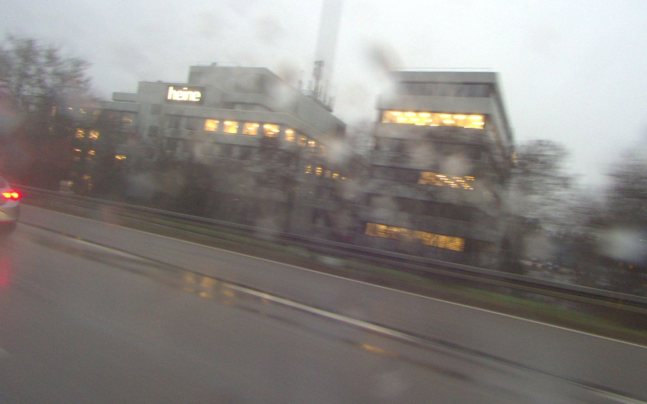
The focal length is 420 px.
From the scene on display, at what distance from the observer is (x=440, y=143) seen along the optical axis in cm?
3372

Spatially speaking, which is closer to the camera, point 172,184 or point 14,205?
point 14,205

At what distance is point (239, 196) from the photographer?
41.4m

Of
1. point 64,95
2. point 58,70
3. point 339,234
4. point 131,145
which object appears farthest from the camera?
point 131,145

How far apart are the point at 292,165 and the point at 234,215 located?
730 cm

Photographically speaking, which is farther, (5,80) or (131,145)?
(131,145)

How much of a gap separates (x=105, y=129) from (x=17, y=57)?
5.58 m

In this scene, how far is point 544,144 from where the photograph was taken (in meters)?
26.3

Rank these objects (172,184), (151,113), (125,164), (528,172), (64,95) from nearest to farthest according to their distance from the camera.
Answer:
(528,172) → (64,95) → (172,184) → (125,164) → (151,113)

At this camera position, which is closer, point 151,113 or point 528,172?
point 528,172

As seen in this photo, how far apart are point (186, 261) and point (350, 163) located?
26.6m

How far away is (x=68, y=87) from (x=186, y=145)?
85.6 ft

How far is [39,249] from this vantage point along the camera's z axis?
29.2 ft

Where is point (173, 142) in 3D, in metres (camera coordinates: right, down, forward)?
(-20.54, -7.85, 60.24)

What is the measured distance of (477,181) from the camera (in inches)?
577

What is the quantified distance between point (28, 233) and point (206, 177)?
35.1 metres

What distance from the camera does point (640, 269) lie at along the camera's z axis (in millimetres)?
11272

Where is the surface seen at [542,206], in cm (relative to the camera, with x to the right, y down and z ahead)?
(1390, 26, 2583)

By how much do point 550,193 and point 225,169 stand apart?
33.2 meters

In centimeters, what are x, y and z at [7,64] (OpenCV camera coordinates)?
(-1773, -743, 2542)

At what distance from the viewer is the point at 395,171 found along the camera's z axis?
32.3 metres

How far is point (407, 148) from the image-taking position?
3617 cm

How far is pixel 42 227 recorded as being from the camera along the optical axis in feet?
30.6
